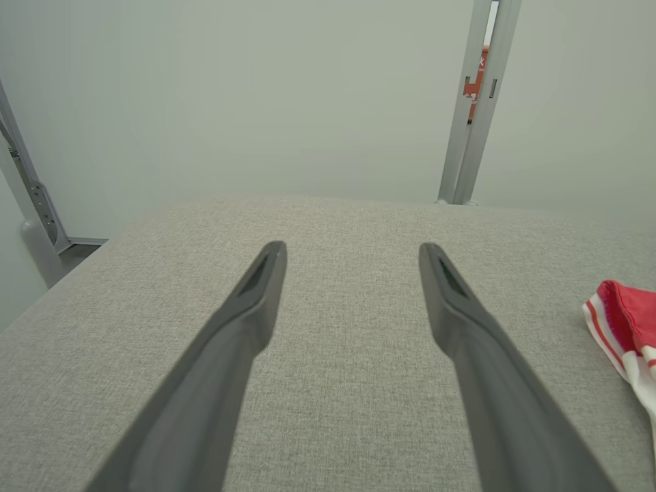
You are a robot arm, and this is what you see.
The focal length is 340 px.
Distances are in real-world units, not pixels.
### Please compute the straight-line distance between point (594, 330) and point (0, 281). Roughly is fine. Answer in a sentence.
That's roughly 87 centimeters.

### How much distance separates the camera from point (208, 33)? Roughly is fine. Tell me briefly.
62 centimeters, roughly.

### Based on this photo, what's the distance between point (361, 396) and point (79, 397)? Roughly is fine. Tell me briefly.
Looks like 18 centimeters.

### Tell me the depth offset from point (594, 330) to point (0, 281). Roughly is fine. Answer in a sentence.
The gap is 36 centimeters.

